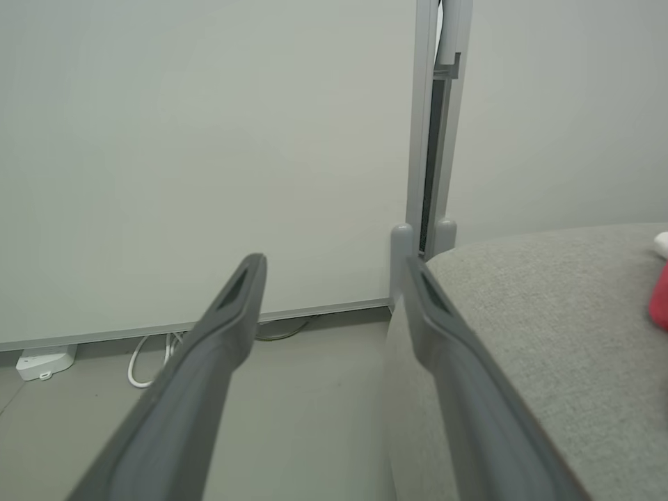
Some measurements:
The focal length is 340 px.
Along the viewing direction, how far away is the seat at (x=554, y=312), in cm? 22.5cm.
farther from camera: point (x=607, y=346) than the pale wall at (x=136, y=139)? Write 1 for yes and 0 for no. 0
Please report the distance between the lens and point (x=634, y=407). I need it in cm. 16.0cm.
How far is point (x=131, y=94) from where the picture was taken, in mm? 438mm.
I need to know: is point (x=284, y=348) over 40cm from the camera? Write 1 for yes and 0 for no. 1
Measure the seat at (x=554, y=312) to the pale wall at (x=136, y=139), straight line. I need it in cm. 52.4cm.
